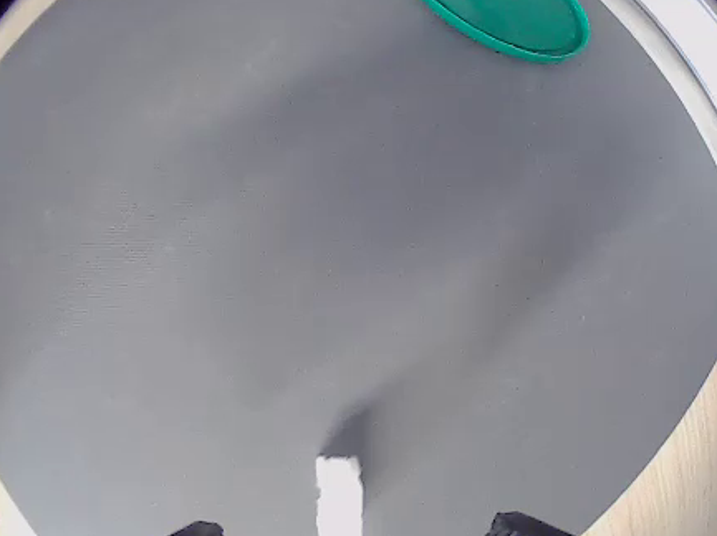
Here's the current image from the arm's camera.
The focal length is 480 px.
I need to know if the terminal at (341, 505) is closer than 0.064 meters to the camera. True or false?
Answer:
False.
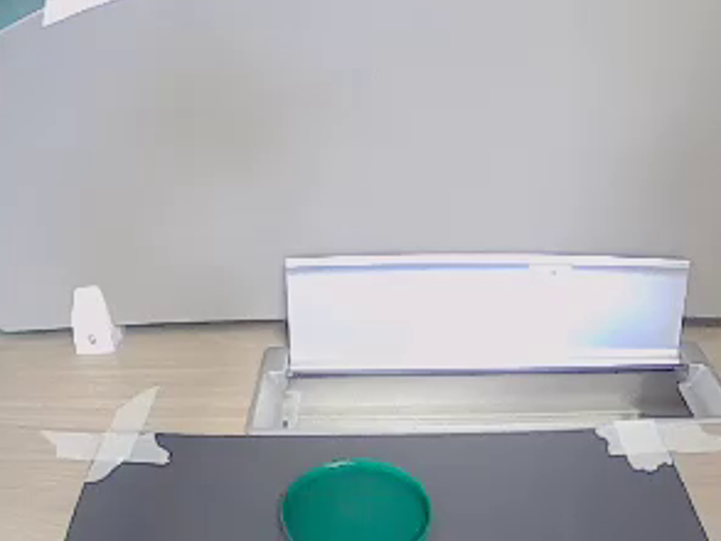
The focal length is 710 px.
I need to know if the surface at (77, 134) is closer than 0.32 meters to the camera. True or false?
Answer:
False.
